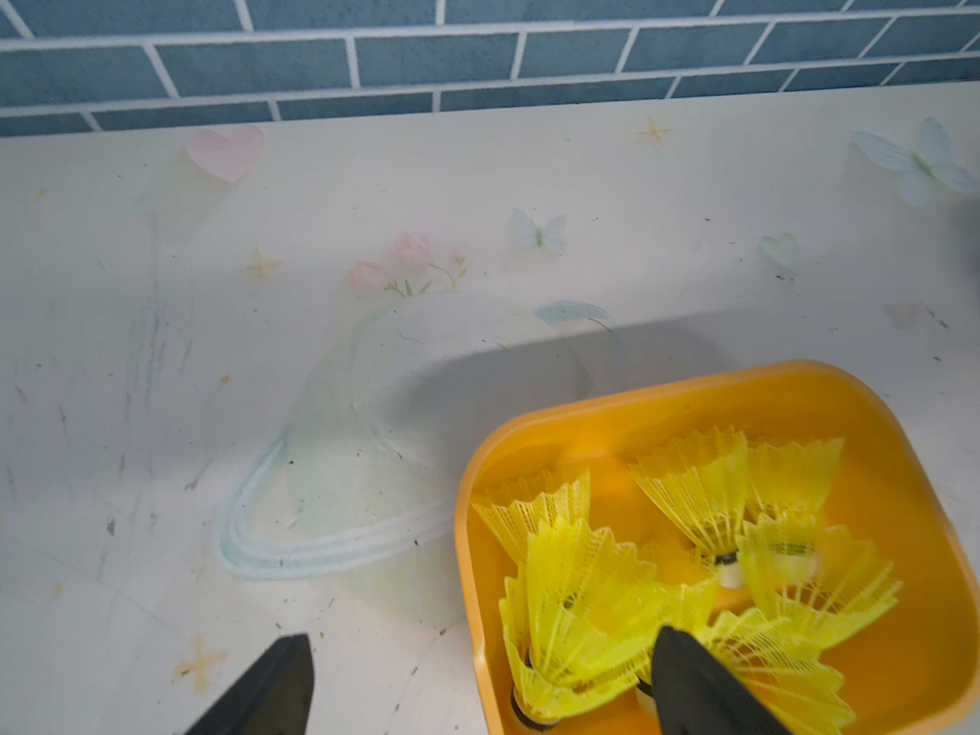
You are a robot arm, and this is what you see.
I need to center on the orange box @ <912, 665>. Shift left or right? right
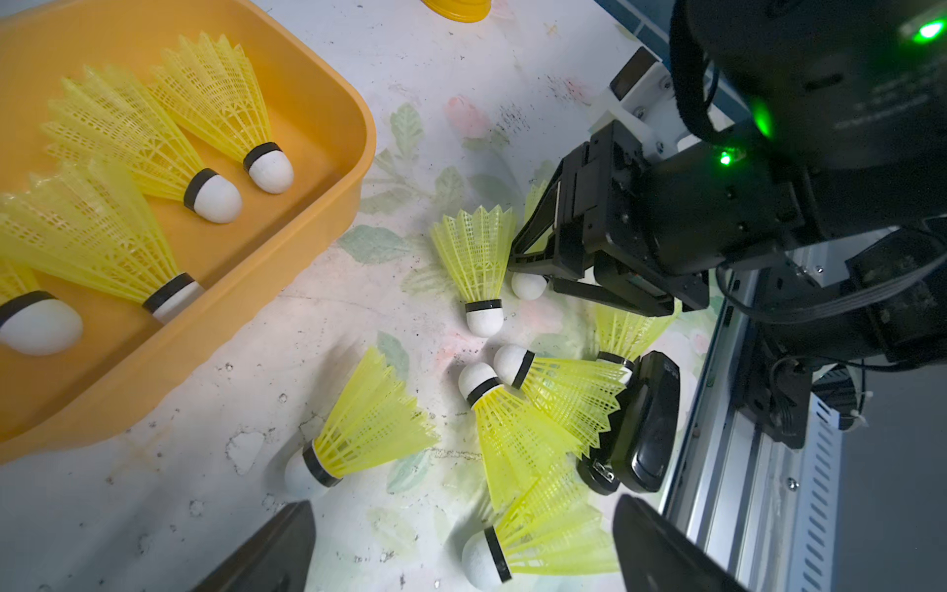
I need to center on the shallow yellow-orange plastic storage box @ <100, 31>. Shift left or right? left
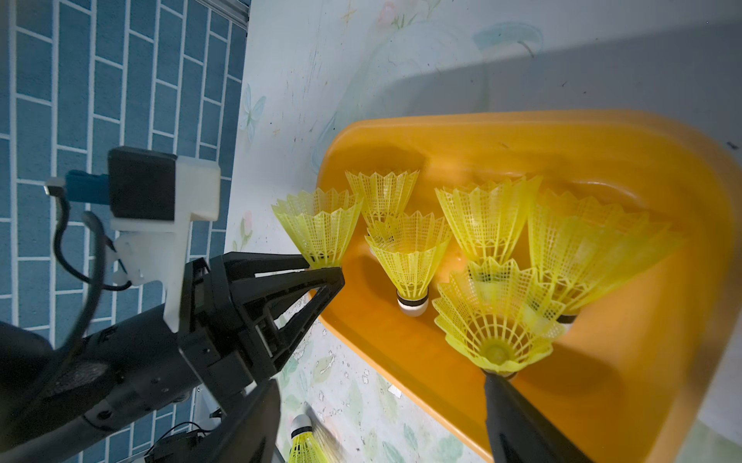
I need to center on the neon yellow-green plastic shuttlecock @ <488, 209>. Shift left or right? right
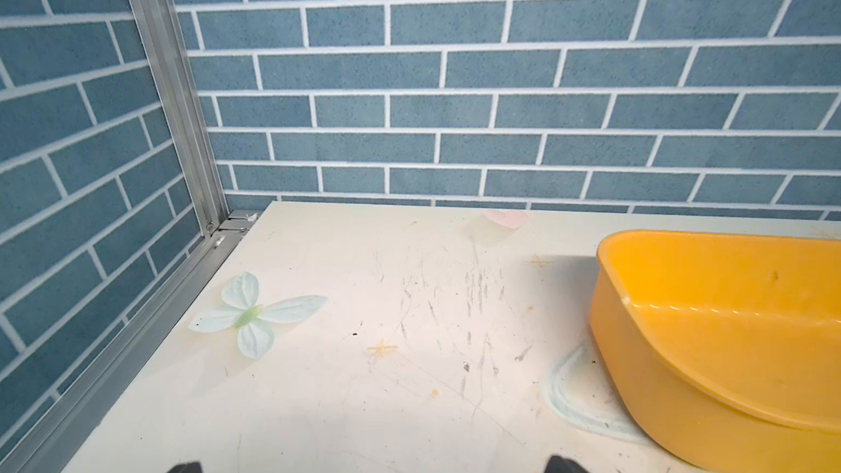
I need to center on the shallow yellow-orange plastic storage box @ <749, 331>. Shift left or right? right
